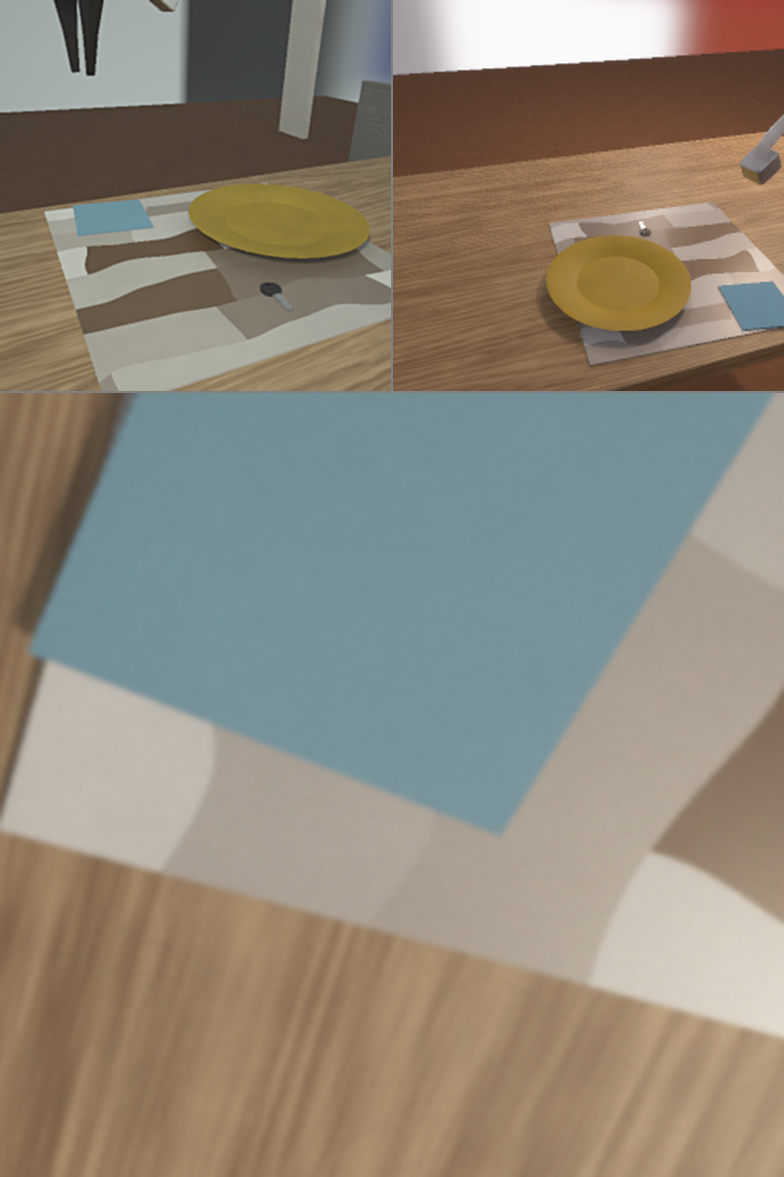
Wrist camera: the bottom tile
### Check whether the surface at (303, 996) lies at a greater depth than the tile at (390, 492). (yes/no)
yes

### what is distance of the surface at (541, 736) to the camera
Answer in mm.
301mm

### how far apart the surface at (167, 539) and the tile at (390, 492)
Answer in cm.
3.8cm

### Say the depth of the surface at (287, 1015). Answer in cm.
33.4cm

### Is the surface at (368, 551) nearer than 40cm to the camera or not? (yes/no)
yes

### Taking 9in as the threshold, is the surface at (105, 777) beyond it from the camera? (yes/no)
yes

